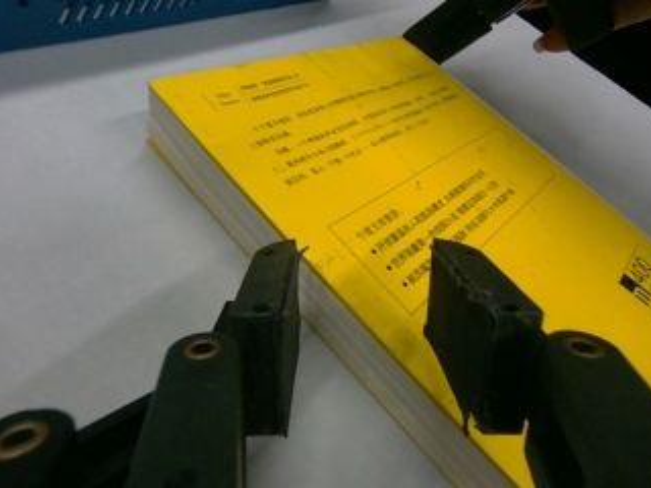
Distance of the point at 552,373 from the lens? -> 61 mm
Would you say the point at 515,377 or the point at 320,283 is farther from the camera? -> the point at 320,283
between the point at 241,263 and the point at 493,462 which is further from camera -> the point at 241,263
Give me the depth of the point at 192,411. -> 54 mm
